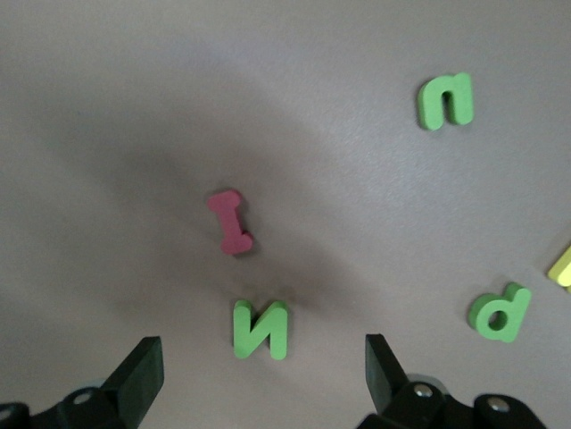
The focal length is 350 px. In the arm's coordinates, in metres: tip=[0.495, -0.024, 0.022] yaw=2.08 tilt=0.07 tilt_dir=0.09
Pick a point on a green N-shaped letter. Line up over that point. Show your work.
Green N-shaped letter: at (270, 325)
Going straight down, the gripper lands at: (268, 318)
Offset right in the picture: about 0.001 m
Offset up in the picture: about -0.004 m
Picture right, in the arm's axes = (cos(yaw), sin(yaw)) = (cos(2.08), sin(2.08)) = (-0.487, 0.873)
Picture up, in the arm's axes = (-sin(yaw), cos(yaw)) = (-0.873, -0.487)
Move = offset right * picture right + offset up * picture up = 0.001 * (-0.487, 0.873) + (-0.004) * (-0.873, -0.487) = (0.003, 0.003) m
New position = tip + move = (0.495, -0.024) + (0.003, 0.003) = (0.498, -0.021) m
Distance to move = sqrt(0.003^2 + 0.003^2) = 0.004 m
Lined up already (within 0.02 m)? 0.004 < 0.02, so yes
